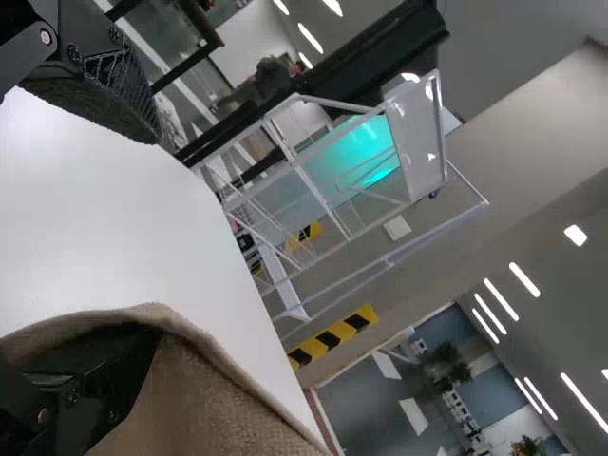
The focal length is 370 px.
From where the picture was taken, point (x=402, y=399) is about 6.2 m away.
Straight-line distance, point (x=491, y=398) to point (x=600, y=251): 10.7 m.
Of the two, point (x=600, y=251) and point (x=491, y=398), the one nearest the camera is point (x=600, y=251).
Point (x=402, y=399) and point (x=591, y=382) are 2.9 m apart.
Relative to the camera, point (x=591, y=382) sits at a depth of 5.8 m.
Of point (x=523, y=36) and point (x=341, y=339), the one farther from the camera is point (x=523, y=36).
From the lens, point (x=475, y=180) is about 2.1 m away.
